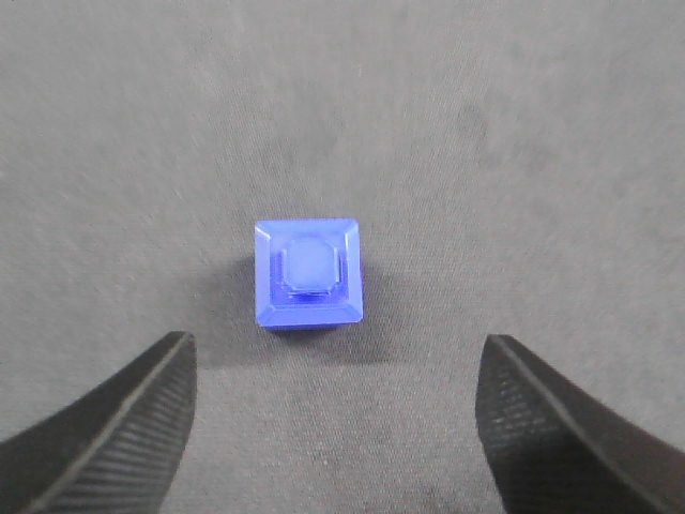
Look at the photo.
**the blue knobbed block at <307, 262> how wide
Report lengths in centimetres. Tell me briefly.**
My estimate is 4.5 cm.

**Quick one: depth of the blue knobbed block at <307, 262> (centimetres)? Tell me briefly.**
Maybe 21.1 cm.

